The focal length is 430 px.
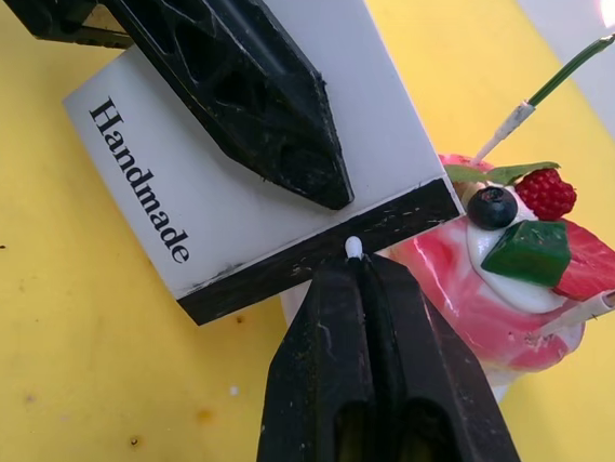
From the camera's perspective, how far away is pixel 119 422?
0.14 m

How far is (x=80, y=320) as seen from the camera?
0.472 ft

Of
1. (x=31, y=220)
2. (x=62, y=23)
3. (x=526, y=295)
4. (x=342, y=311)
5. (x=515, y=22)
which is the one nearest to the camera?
(x=342, y=311)

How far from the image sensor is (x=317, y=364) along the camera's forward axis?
0.209 feet

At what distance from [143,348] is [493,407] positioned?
0.400ft

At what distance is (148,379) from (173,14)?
0.11 meters

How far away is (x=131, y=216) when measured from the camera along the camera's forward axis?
11.9 cm

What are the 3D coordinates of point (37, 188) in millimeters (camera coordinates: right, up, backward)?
(-99, 16, -157)

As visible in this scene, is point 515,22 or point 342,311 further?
point 515,22

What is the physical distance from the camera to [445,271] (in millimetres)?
130

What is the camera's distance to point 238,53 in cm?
8.7

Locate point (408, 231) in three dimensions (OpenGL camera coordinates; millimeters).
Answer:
(25, 0, -103)

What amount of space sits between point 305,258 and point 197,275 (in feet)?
0.10

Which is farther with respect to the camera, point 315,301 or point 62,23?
point 62,23

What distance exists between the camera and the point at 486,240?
0.13m

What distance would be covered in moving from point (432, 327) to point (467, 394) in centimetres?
1.2

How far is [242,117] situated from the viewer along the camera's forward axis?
92 mm

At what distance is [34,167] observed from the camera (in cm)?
16.0

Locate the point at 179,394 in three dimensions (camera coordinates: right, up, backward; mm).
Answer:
(-43, -56, -146)

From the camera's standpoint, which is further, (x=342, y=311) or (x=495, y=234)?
(x=495, y=234)

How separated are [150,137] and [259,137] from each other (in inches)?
1.41

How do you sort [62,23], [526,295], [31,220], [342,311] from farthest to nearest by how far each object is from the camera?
[31,220] → [526,295] → [62,23] → [342,311]

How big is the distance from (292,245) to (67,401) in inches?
3.51
